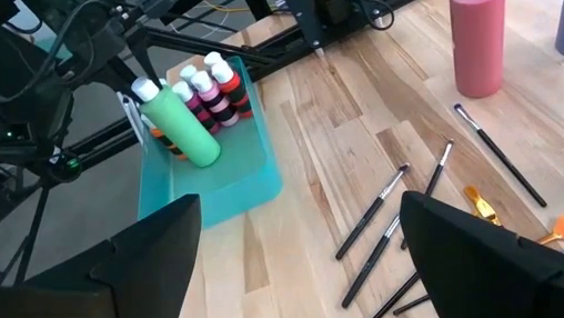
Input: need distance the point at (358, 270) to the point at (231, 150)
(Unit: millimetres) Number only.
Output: 270
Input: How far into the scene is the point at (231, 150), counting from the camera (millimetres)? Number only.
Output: 557
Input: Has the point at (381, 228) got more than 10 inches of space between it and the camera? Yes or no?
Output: yes
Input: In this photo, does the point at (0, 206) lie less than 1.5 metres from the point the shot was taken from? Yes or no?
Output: no
